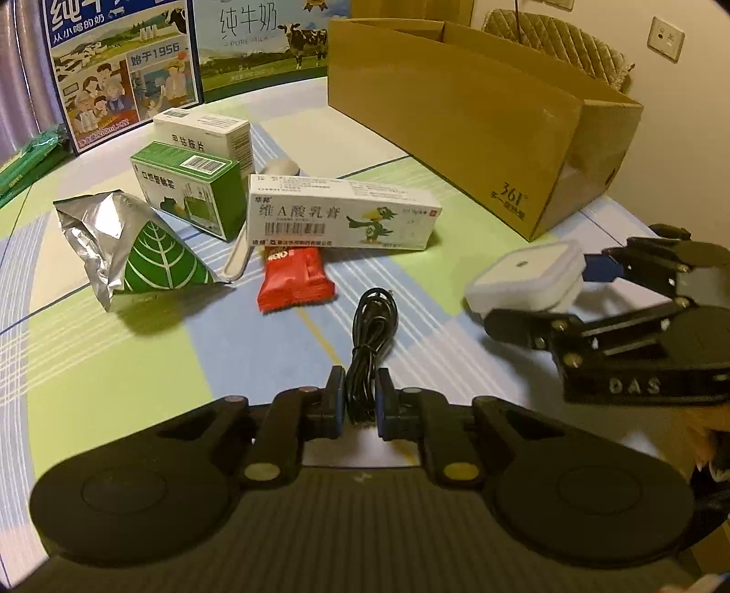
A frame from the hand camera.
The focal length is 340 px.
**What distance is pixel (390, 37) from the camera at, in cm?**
26.5 centimetres.

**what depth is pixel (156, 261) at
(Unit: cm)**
18.5 centimetres.

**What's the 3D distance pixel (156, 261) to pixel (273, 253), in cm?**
7.7 centimetres.

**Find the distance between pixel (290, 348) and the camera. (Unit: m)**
0.190 metres.

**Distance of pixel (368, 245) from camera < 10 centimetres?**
No.

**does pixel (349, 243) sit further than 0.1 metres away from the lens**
Yes.

